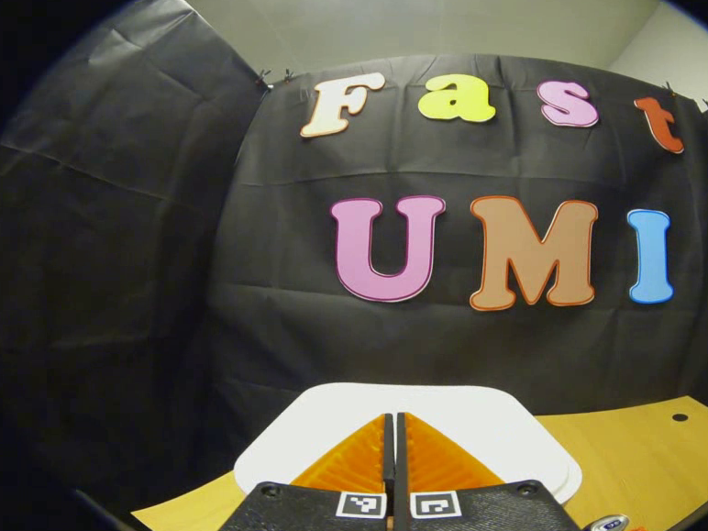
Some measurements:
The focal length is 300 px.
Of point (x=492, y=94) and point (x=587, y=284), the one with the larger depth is point (x=492, y=94).
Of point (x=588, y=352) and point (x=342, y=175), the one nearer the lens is point (x=588, y=352).
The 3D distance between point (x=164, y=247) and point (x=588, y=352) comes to 111.0 cm.
